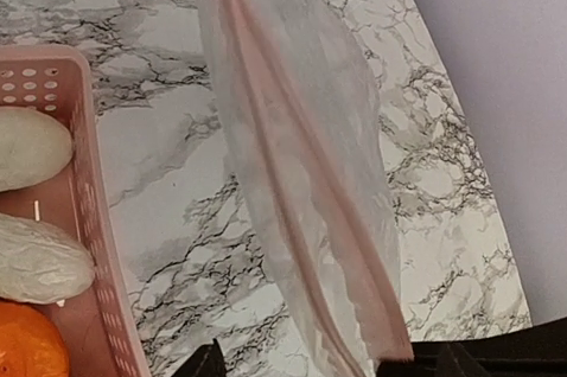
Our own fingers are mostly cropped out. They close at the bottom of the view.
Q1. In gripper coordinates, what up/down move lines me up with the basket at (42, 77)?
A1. Up 4.7cm.

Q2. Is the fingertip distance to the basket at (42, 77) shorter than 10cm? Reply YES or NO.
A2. NO.

